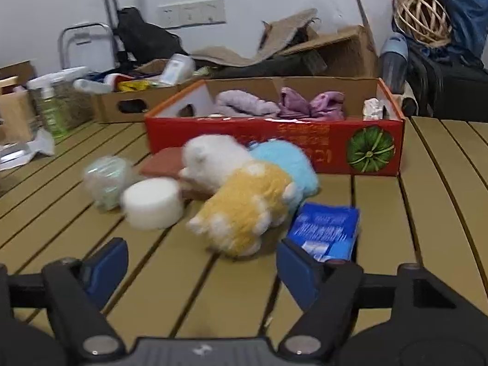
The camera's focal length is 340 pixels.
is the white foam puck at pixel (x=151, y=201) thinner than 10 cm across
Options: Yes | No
Yes

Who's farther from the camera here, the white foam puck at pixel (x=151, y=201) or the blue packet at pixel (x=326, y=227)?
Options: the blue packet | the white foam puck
the white foam puck

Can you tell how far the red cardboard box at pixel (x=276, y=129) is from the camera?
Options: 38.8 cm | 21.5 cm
38.8 cm

